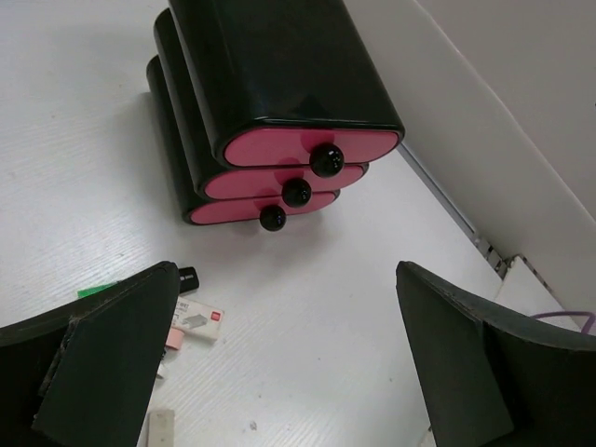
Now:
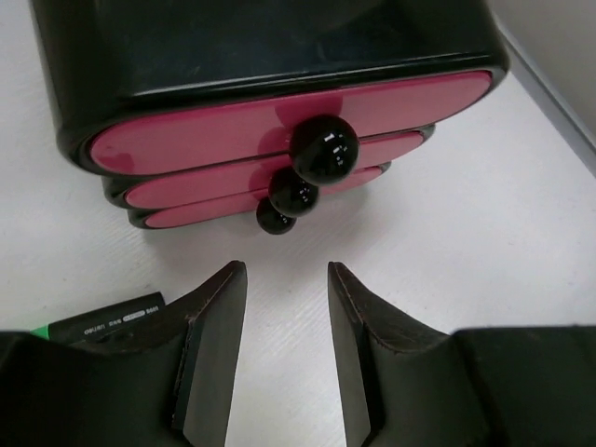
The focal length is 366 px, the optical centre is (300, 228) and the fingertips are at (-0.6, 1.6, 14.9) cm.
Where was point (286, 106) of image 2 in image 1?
[314, 135]
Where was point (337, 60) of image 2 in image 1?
[335, 116]
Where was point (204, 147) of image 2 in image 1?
[269, 153]
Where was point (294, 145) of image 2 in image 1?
[312, 158]
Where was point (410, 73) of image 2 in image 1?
[364, 127]
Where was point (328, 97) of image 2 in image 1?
[328, 133]
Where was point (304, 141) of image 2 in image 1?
[320, 154]
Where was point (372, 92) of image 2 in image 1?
[347, 134]
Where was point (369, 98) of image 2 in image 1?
[346, 137]
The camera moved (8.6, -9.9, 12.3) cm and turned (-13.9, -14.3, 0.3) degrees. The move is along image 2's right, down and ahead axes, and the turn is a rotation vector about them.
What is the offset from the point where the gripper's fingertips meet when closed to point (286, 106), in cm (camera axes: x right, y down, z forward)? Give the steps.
In image 1: (314, 135)
Lens distortion: small
Without the rotation = (314, 135) rotated by (13.9, 14.3, -0.3) degrees = (414, 24)
Shift in x = 414 - 286 = 128 px
Pixels from centre = 414 - 300 = 114 px
Depth = (focal length * move right - pixels from centre * move ahead) / shift = (366 * 8.6 - 114 * 12.3) / 128 = (3147.6 - 1402.2) / 128 = 1745.4 / 128 = 13.6 cm
Right of the camera = (x - centre x) * depth / focal length = (286 - 300) * 13.6 / 366 = -0.5 cm
Down from the camera = (y - centre y) * depth / focal length = (106 - 228) * 13.6 / 366 = -4.5 cm
Offset = (right, down, depth) - fingertips = (-0.5, -4.5, 13.6) - (-0.6, 1.6, 14.9) = (0.1, -6.1, -1.3) cm
If I closed now, would that point be between the fingertips? no
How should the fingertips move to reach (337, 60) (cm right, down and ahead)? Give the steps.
In image 1: (335, 116)
Lens distortion: small
Without the rotation = (335, 116) rotated by (13.9, 14.3, -0.3) degrees = (441, -3)
Shift in x = 441 - 337 = 104 px
Pixels from centre = 441 - 300 = 141 px
Depth = (focal length * move right - pixels from centre * move ahead) / shift = (366 * 8.6 - 141 * 12.3) / 104 = (3147.6 - 1734.3) / 104 = 1413.3 / 104 = 13.6 cm
Right of the camera = (x - centre x) * depth / focal length = (337 - 300) * 13.6 / 366 = 1.4 cm
Down from the camera = (y - centre y) * depth / focal length = (60 - 228) * 13.6 / 366 = -6.2 cm
Offset = (right, down, depth) - fingertips = (1.4, -6.2, 13.6) - (-0.6, 1.6, 14.9) = (2.0, -7.8, -1.3) cm
If I closed now, would that point be between the fingertips? no
